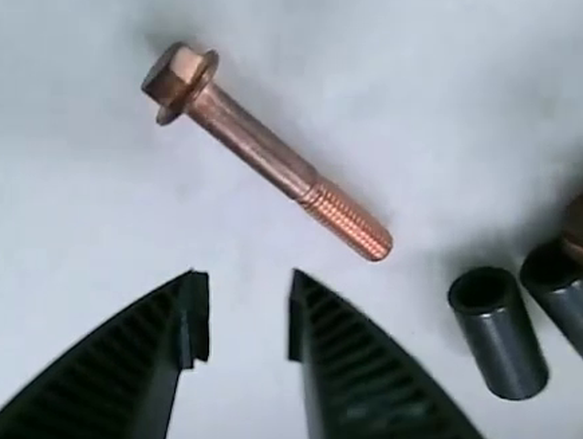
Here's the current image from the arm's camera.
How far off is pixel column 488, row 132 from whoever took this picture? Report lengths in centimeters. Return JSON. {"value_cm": 15.5}
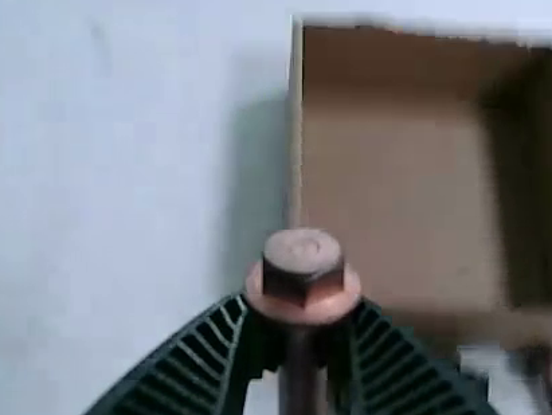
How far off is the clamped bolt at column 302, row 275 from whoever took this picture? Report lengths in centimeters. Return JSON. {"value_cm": 11.3}
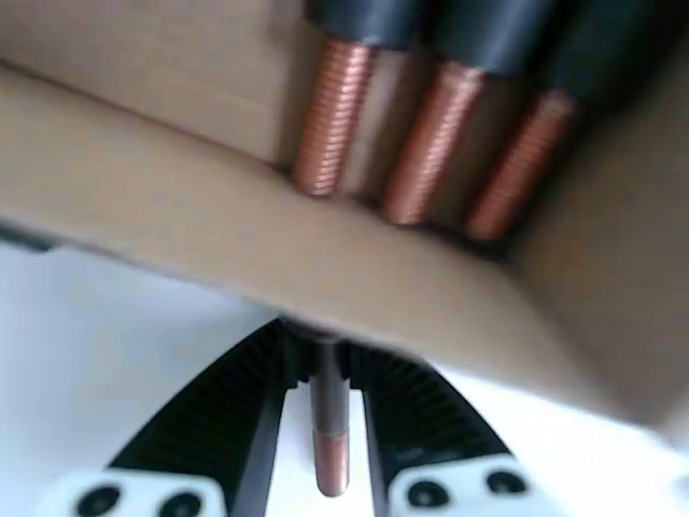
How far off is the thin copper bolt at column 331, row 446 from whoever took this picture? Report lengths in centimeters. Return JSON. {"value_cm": 13.8}
